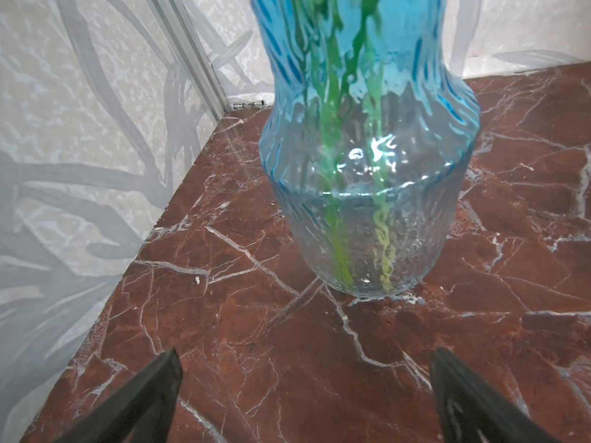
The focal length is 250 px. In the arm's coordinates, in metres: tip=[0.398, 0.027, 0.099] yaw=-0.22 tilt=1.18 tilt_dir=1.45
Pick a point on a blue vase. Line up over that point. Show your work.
Blue vase: at (365, 192)
Going straight down, the gripper lands at: (336, 394)
Gap right in the picture ~ 0.033 m
Gap up in the picture ~ 0.058 m
Picture right, in the arm's axes = (cos(yaw), sin(yaw)) = (cos(-0.22), sin(-0.22)) = (0.976, -0.218)
Picture up, in the arm's axes = (-sin(yaw), cos(yaw)) = (0.218, 0.976)
Move = gap right * picture right + gap up * picture up = 0.033 * (0.976, -0.218) + 0.058 * (0.218, 0.976) = (0.045, 0.049) m
New position = tip + move = (0.398, 0.027) + (0.045, 0.049) = (0.443, 0.076) m
Distance to move = sqrt(0.045**2 + 0.049**2) = 0.067 m
Lined up to begin with (within 0.02 m)? 0.067 >= 0.02, so no
